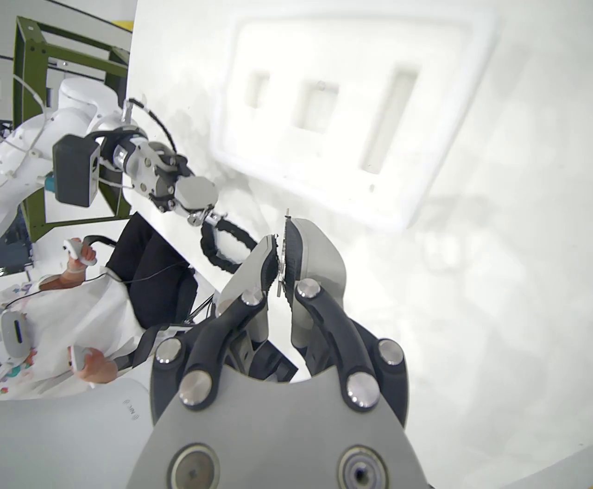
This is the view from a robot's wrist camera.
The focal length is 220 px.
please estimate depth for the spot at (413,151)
205 millimeters.

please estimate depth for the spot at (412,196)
211 millimeters.

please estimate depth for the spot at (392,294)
276 millimeters.

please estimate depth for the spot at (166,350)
72 millimeters.

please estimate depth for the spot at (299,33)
244 millimeters.

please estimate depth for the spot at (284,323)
390 millimeters.

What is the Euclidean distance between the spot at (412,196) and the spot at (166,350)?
229 millimeters.

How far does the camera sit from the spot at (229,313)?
81 millimeters.

